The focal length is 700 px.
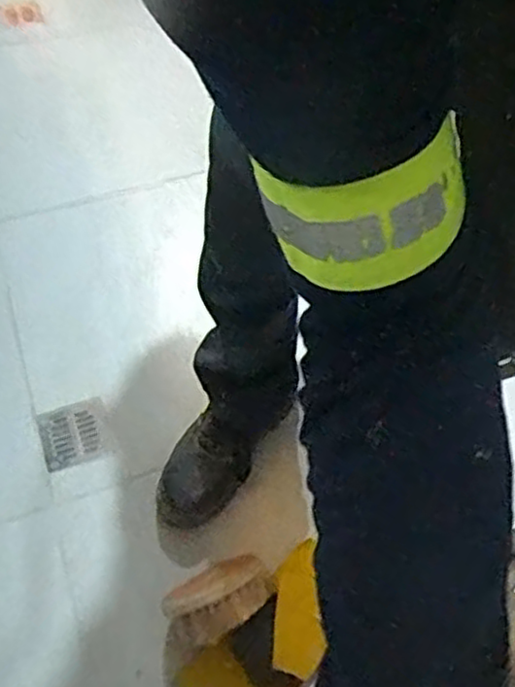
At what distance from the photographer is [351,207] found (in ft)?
0.861

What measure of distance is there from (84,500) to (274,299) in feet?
1.524

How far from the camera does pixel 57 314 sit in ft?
4.103

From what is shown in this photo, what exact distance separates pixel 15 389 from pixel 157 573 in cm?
42.8

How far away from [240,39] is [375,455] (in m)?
0.198

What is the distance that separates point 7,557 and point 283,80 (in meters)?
0.869

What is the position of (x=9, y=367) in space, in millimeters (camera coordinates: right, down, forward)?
(-444, 43, 1241)

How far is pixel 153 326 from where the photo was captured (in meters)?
1.239

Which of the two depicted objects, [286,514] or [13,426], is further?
[13,426]

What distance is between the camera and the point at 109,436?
1.114 metres

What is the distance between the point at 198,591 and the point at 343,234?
691mm

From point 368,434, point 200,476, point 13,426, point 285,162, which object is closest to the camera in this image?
point 285,162

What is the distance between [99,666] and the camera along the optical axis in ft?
3.009

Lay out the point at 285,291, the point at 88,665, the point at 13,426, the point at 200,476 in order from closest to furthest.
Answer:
the point at 285,291
the point at 88,665
the point at 200,476
the point at 13,426

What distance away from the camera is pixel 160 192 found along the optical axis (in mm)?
1418

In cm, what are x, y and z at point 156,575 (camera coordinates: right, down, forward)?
(-14.2, 32.7, 99.8)

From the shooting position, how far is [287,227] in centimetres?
29.3

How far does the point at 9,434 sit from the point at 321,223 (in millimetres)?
979

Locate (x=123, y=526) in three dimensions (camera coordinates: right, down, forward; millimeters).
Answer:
(-196, 267, 1032)

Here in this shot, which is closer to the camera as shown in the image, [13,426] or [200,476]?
[200,476]

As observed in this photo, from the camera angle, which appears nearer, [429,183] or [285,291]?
[429,183]

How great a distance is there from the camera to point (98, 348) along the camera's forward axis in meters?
1.204

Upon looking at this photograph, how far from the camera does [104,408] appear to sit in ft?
3.753
